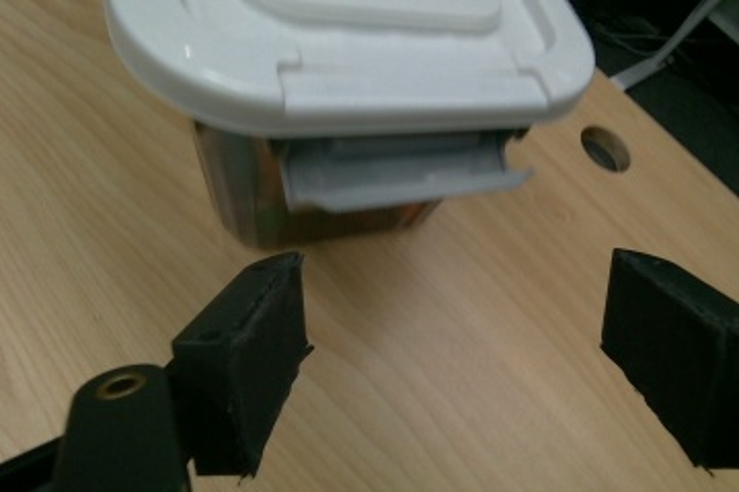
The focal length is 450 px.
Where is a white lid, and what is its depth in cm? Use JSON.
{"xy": [282, 68], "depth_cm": 12.4}
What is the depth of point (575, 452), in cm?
24.2
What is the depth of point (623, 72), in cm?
162.4
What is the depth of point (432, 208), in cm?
25.6
